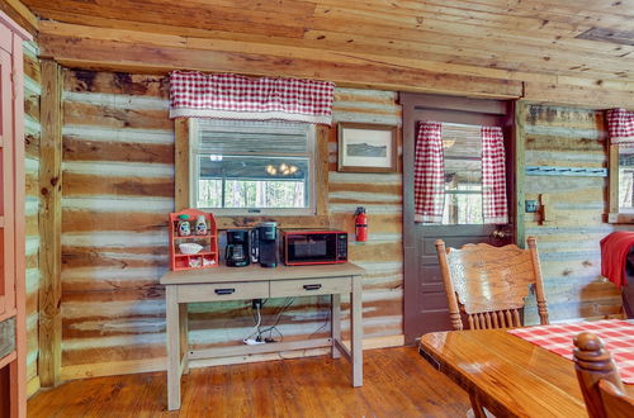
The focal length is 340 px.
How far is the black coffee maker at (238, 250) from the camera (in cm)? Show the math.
Edges: (238, 229), (238, 267)
Actual size ≈ 26.5 cm
Size in pixels = 267 - 229 = 38 px
Depth = focal length · actual size / size in pixels = 340 · 26.5 / 38 = 237.1 cm
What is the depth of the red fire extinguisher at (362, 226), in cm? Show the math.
Edges: (360, 206), (362, 242)
Actual size ≈ 29.2 cm
Size in pixels = √((362 - 360)² + (242 - 206)²) = 36 px
Depth = focal length · actual size / size in pixels = 340 · 29.2 / 36 = 275.8 cm
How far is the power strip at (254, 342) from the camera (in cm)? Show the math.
Edges: (243, 342), (265, 342)
Actual size ≈ 17.4 cm
Size in pixels = 265 - 243 = 22 px
Depth = focal length · actual size / size in pixels = 340 · 17.4 / 22 = 268.9 cm
